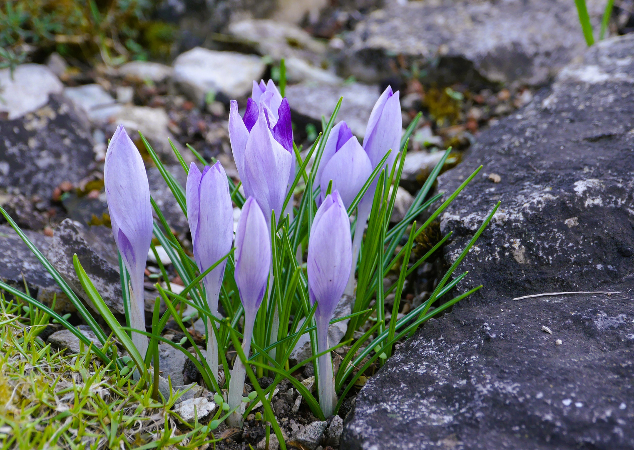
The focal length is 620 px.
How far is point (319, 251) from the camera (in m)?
0.252
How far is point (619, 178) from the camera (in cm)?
37.2
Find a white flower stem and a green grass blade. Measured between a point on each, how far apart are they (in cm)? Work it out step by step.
White flower stem: at (239, 375), depth ~ 28.4 cm
Green grass blade: at (110, 317), depth ~ 28.5 cm
Offset in the image plane ~ 6.5 cm
Depth offset = 28.5 - 28.4 = 0.1 cm
Total distance = sqrt(offset in the image plane**2 + depth offset**2) = sqrt(6.5**2 + 0.1**2) = 6.5 cm
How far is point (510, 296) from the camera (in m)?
0.343
